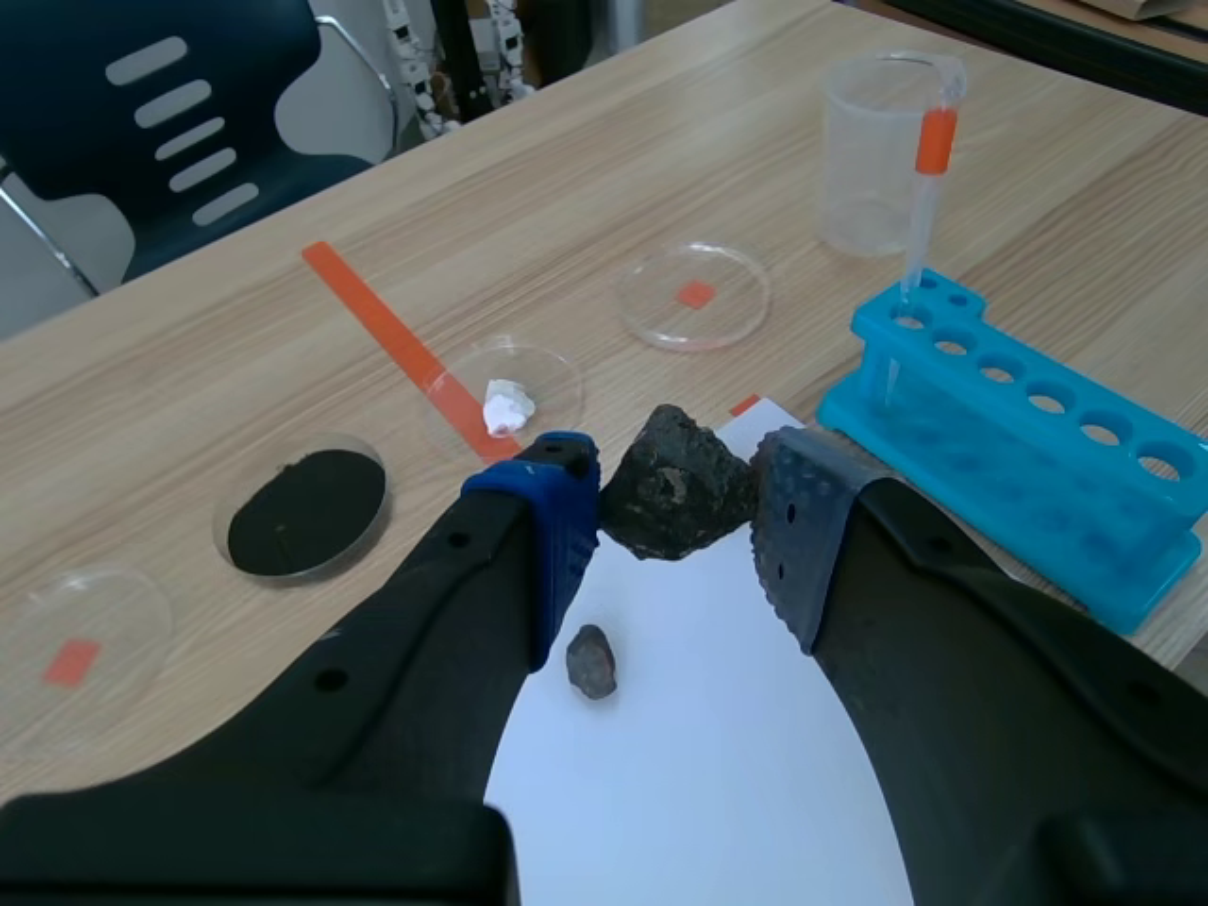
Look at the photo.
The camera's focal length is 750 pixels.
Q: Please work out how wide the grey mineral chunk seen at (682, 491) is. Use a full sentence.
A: The real width of the grey mineral chunk seen at (682, 491) is roughly 2.3 cm.
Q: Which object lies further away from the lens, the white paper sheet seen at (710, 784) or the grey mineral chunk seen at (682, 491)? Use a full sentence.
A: Comparing the grey mineral chunk seen at (682, 491) and the white paper sheet seen at (710, 784), the more distant object is the white paper sheet.
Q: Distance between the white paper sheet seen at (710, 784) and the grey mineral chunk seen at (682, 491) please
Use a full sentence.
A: The estimated distance from the grey mineral chunk seen at (682, 491) to the white paper sheet seen at (710, 784) is 18.7 cm.
